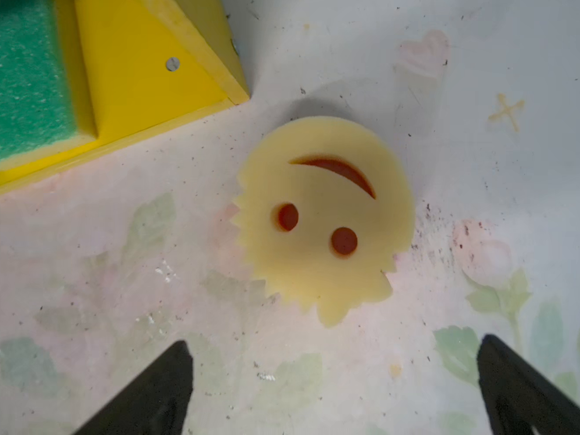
Query: Compared to the smiley sponge near (325, 218), does the green sponge near (15, 44) lie to the left or the right in this wrist-camera image?
[a] right
[b] left
Result: b
Query: Which direction on screen, down or up, brings the green sponge near (15, 44) to the smiley sponge near (325, 218)?
[a] up
[b] down
Result: b
